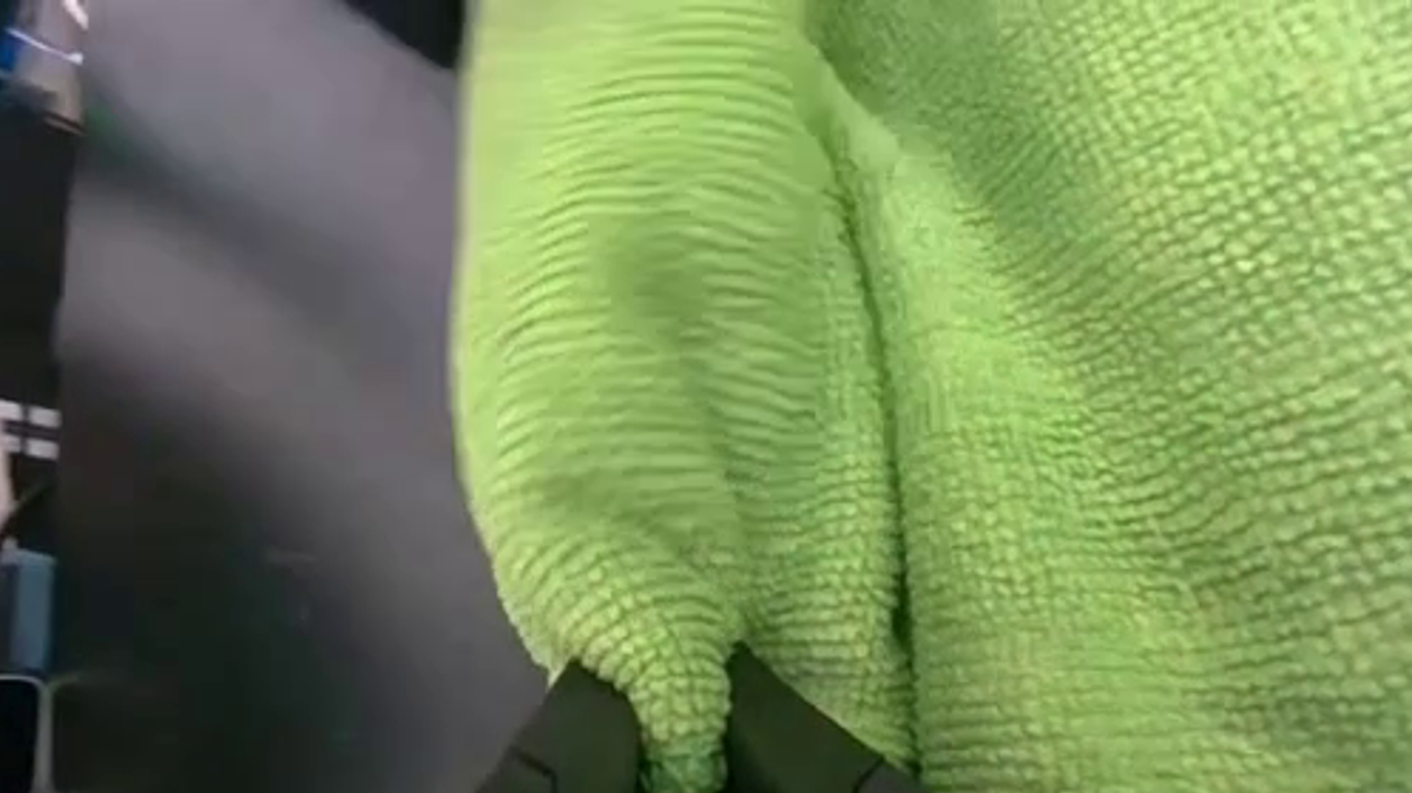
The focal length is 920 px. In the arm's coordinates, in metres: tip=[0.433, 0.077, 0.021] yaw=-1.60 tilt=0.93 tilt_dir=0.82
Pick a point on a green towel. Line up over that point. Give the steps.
Green towel: at (975, 302)
Where the gripper would land: (679, 671)
Offset right in the picture ≈ 0.029 m
Offset up in the picture ≈ 0.046 m
Picture right, in the arm's axes = (cos(yaw), sin(yaw)) = (cos(-1.60), sin(-1.60)) = (-0.029, -1.000)
Picture up, in the arm's axes = (-sin(yaw), cos(yaw)) = (1.000, -0.029)
Move = offset right · picture right + offset up · picture up = 0.029 · (-0.029, -1.000) + 0.046 · (1.000, -0.029) = (0.045, -0.030) m
Target = tip + move = (0.433, 0.077) + (0.045, -0.030) = (0.478, 0.047) m
Distance to move = √(0.045² + (-0.030)²) = 0.054 m
Already lined up (within 0.02 m)? 0.054 ≥ 0.02, so no
